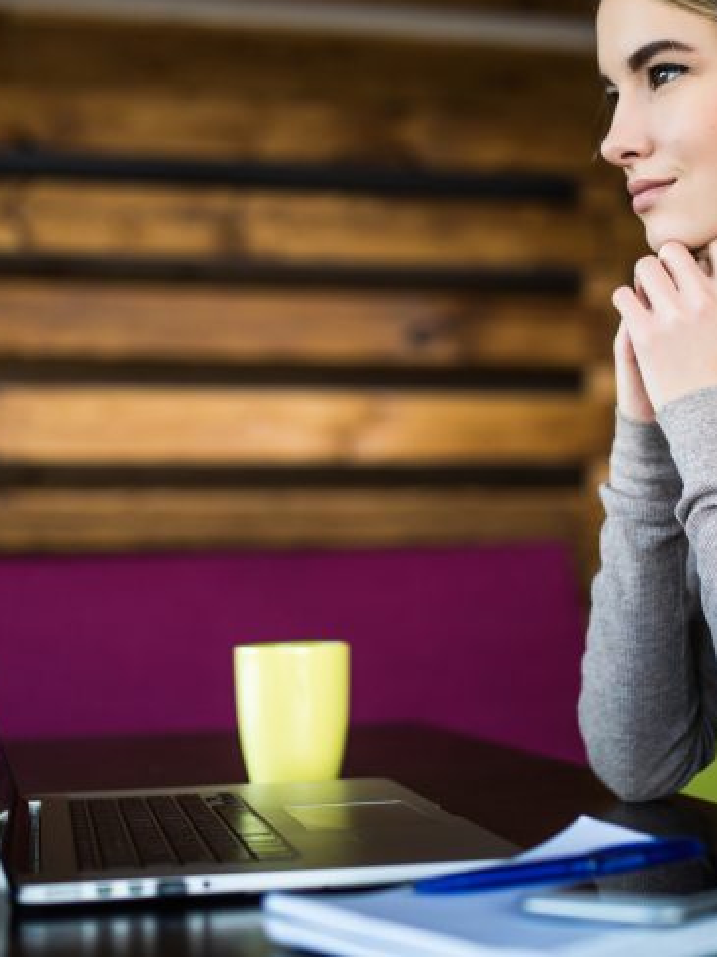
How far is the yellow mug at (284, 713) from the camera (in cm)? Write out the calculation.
Opposite edges: (291, 641), (291, 783)
Physical span across the line of sight ≈ 9.7 cm
Apparent span = 783 - 641 = 142 px
Focal length ≈ 1570 px
Distance from the camera = focal length × physical span / apparent span = 1570 × 9.7 / 142 = 107.2 cm
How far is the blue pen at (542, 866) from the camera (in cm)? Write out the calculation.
Opposite edges: (419, 894), (703, 846)
Physical span across the line of sight ≈ 11.6 cm
Apparent span = √((703 - 419)² + (894 - 846)²) = 288 px
Distance from the camera = focal length × physical span / apparent span = 1570 × 11.6 / 288 = 63.2 cm
